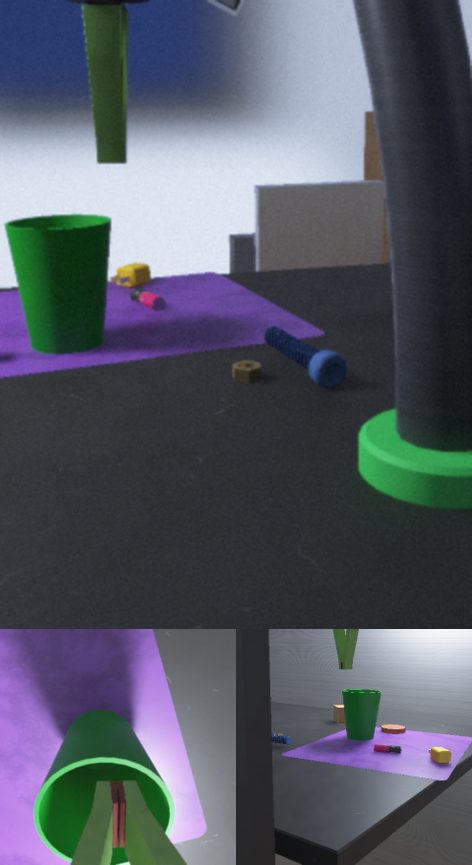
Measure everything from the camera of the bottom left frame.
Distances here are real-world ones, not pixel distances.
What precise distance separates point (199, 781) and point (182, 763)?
0.027 meters

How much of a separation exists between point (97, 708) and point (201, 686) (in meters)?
0.084

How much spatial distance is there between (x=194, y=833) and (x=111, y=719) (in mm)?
164

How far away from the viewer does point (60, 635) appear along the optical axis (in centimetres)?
24.8

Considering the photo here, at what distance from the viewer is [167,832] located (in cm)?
20.9

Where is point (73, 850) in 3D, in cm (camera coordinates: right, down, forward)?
(-2.9, 6.9, 22.1)

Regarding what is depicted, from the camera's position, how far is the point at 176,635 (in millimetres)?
255

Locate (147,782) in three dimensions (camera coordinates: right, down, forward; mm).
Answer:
(21, 26, 247)

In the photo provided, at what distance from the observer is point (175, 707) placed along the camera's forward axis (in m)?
0.282

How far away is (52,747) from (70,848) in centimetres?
10.0

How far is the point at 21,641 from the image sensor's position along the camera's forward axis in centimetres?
24.7

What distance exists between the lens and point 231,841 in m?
0.355

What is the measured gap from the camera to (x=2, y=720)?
276 millimetres

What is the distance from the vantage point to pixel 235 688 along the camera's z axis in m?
0.278

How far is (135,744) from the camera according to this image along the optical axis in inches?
8.65

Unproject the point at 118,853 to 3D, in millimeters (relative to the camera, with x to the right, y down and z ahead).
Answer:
(1, 71, 226)
